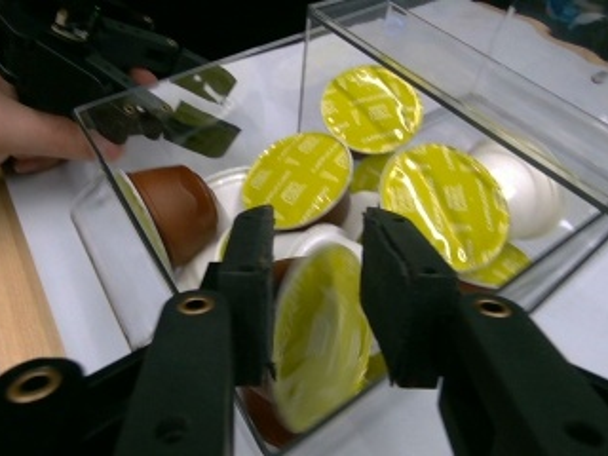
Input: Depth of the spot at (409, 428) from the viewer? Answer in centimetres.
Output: 18.8 cm
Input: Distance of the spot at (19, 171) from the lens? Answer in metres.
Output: 0.261 m
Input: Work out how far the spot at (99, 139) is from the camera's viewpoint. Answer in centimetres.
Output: 17.3 cm
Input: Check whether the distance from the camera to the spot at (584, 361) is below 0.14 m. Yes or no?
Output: no
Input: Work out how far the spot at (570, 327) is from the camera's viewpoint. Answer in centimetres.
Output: 22.6 cm
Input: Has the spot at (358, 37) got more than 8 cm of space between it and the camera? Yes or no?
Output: yes
